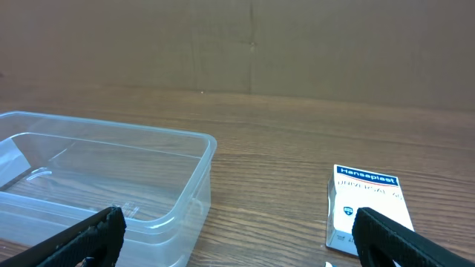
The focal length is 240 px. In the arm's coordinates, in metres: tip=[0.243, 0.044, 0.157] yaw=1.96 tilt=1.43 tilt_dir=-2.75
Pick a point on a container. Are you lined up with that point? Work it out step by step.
Container: at (83, 165)
Where the gripper would land, going straight down: below the picture
Gap right in the picture: about -0.231 m
Gap up in the picture: about 0.215 m
Picture right, in the arm's axes = (cos(yaw), sin(yaw)) = (cos(1.96), sin(1.96)) = (-0.379, 0.925)
Picture up, in the arm's axes = (-sin(yaw), cos(yaw)) = (-0.925, -0.379)
Move = gap right * picture right + gap up * picture up = -0.231 * (-0.379, 0.925) + 0.215 * (-0.925, -0.379) = (-0.111, -0.295) m
Target = tip + move = (0.243, 0.044) + (-0.111, -0.295) = (0.132, -0.251) m
Length of the move = sqrt((-0.111)^2 + (-0.295)^2) = 0.315 m
Lined up (within 0.02 m)? 0.315 >= 0.02, so no
